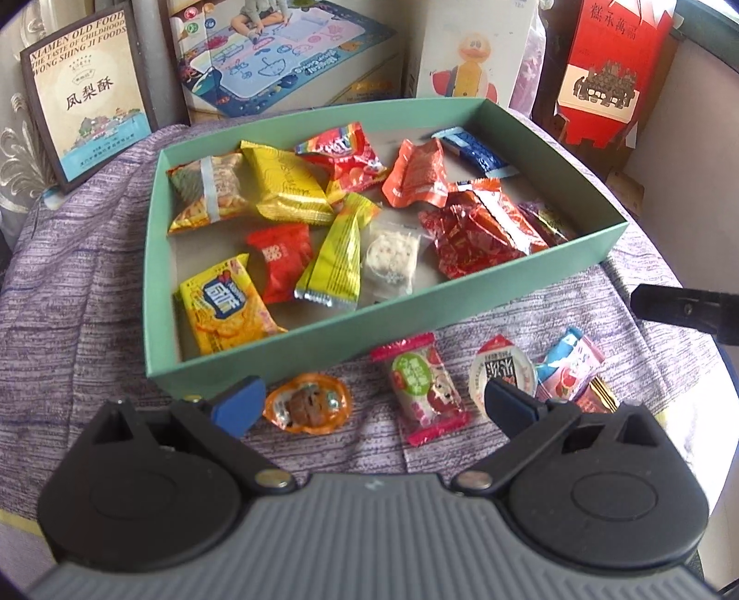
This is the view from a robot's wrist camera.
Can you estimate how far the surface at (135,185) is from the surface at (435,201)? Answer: approximately 0.327 metres
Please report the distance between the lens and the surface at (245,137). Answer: approximately 0.293 metres
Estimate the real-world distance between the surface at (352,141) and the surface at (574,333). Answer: approximately 0.266 metres
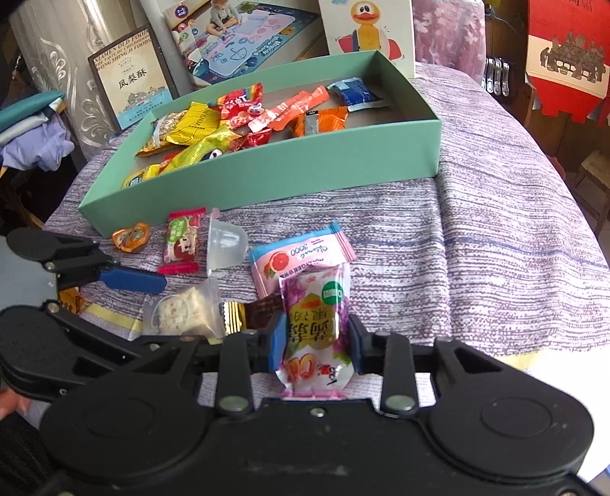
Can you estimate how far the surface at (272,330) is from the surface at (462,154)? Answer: approximately 0.243 metres
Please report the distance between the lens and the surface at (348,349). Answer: approximately 0.123 metres
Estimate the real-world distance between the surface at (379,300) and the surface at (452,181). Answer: approximately 0.122 metres
